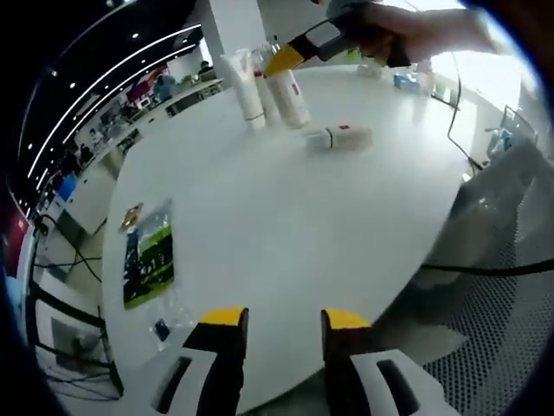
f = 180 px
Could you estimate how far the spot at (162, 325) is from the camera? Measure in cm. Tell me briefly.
Looks like 14.8 centimeters.
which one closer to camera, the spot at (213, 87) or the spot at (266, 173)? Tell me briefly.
Going with the spot at (266, 173).
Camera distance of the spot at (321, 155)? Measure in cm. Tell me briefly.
Looks like 25.9 centimeters.
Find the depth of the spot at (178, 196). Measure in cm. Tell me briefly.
About 26.9 centimeters from the camera.
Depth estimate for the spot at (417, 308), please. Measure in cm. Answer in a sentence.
That's 12.2 centimeters.
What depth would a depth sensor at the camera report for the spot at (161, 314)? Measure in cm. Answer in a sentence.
It's roughly 15.6 centimeters from the lens.
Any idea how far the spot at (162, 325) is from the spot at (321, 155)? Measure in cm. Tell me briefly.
Around 31.1 centimeters.
